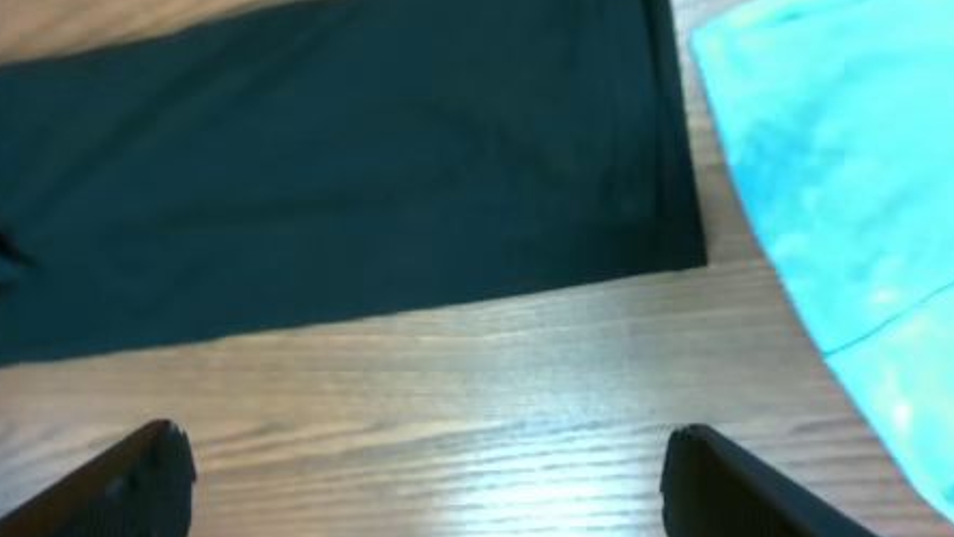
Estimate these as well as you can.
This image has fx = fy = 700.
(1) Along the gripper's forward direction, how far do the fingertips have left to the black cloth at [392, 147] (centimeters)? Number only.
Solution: 29.5
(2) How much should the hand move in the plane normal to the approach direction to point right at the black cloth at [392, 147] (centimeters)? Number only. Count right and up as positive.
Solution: (-2.1, -6.1)
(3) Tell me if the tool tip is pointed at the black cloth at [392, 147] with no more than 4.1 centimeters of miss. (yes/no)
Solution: No
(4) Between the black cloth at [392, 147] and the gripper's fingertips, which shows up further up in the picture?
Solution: The black cloth at [392, 147]
